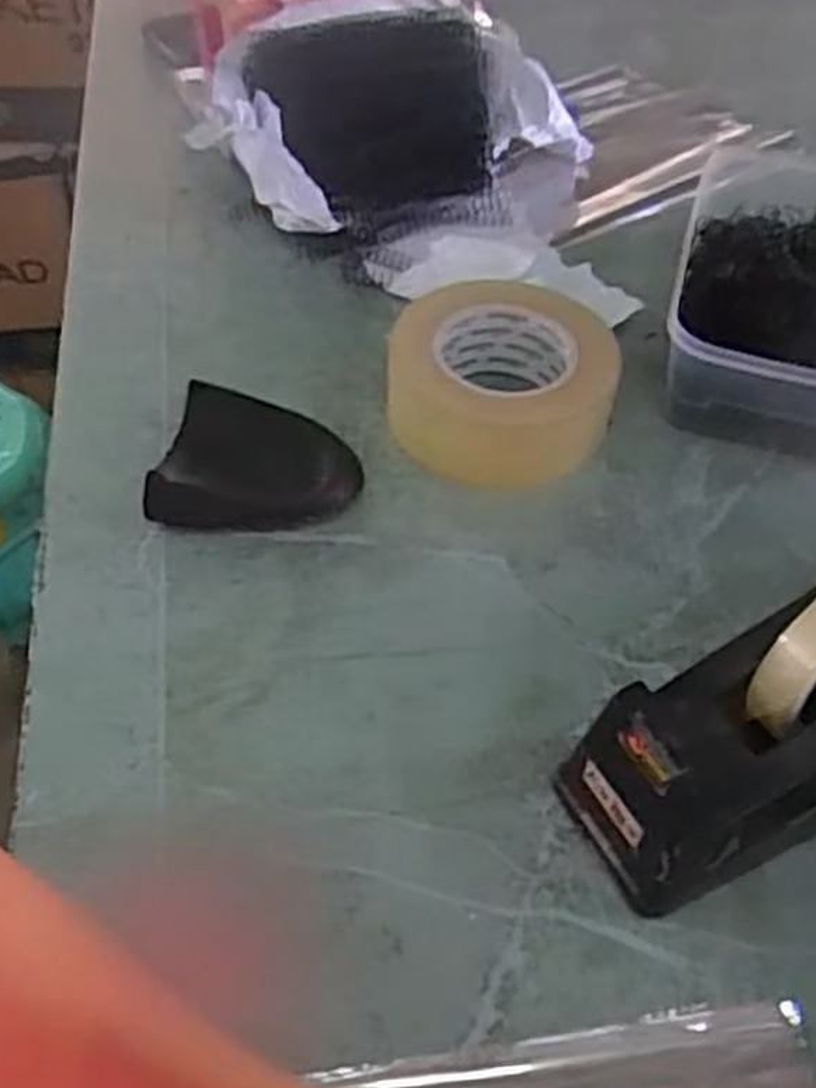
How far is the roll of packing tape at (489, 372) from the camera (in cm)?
61.8
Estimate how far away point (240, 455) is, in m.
0.57
